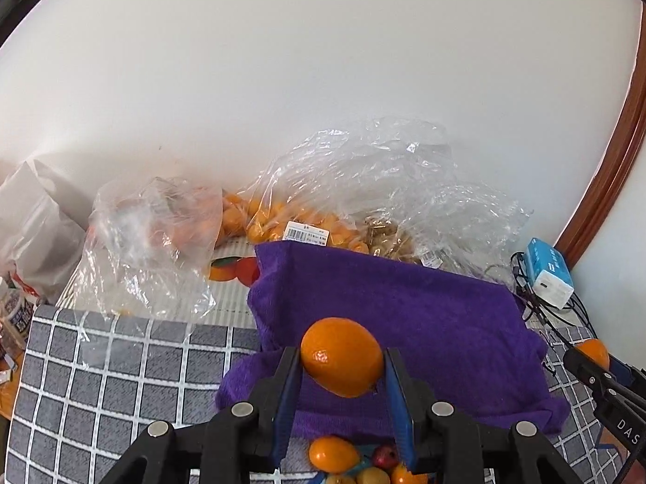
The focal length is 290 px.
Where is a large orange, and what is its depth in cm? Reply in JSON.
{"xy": [341, 355], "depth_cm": 10.9}
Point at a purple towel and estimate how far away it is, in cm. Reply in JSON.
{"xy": [460, 334], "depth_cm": 33.5}
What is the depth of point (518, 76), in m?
0.309
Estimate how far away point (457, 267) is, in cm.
39.4
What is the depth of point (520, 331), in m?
0.326
